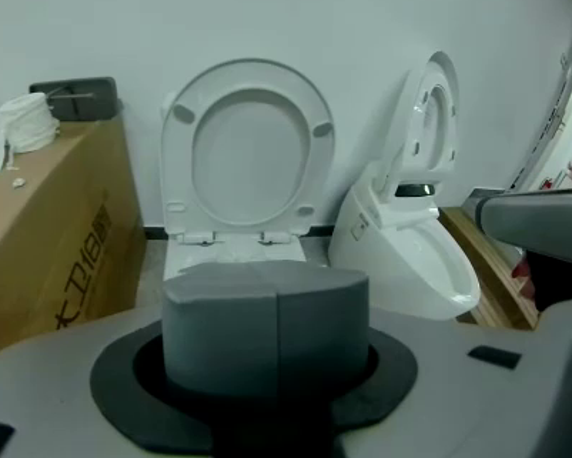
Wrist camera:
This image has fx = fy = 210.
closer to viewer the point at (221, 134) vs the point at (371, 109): point at (221, 134)
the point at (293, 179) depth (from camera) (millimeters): 477
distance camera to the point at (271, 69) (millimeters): 304
